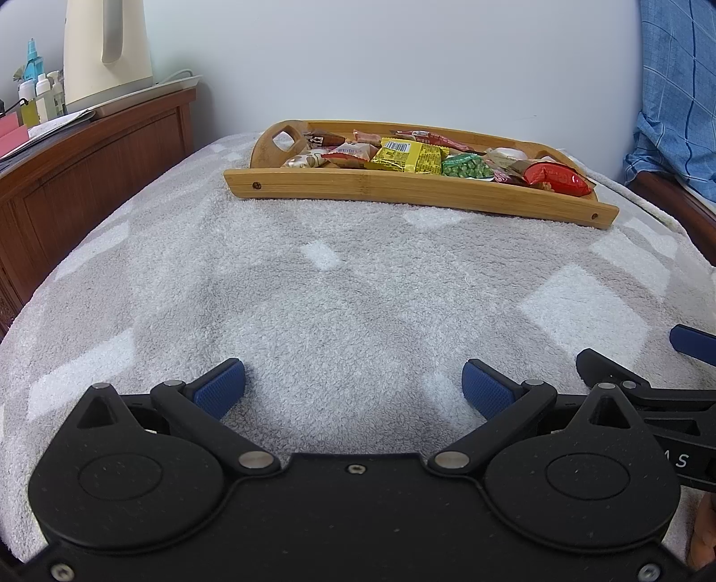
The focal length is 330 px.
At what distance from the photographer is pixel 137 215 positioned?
296 mm

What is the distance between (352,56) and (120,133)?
17.10 inches

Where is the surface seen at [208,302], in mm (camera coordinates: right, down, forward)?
(-88, 12, 186)

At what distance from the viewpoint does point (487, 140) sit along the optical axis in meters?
0.459

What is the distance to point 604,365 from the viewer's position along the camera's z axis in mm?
116

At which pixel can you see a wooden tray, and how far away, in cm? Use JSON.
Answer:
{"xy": [402, 194], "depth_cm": 27.3}

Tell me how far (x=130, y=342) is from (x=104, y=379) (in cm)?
2.9

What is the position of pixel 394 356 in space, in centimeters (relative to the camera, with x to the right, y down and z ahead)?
(1.9, 3.7, 16.1)

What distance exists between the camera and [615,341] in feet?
0.535

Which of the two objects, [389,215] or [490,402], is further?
[389,215]

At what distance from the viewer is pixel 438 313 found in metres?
0.183

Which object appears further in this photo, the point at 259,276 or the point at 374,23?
the point at 374,23

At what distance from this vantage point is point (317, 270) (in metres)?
0.208

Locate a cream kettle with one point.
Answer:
[104, 49]

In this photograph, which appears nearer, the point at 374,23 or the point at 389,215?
the point at 389,215

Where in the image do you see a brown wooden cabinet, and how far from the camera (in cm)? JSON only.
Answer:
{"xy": [90, 179], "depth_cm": 31.7}

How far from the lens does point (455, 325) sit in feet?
0.579

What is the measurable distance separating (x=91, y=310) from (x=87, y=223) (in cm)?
23.5

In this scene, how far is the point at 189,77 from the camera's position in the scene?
504mm

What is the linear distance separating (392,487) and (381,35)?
2.213ft
